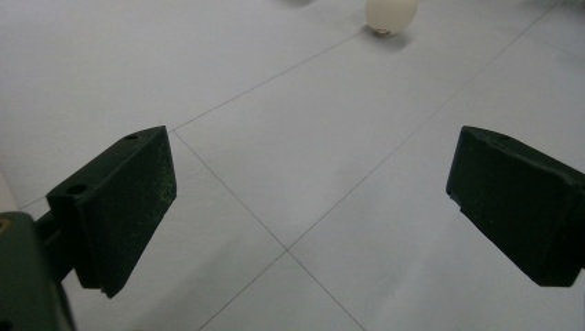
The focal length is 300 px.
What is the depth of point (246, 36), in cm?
22.5
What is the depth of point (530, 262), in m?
0.066
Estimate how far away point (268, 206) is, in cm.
13.8
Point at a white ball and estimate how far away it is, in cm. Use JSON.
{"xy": [387, 21], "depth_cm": 22.7}
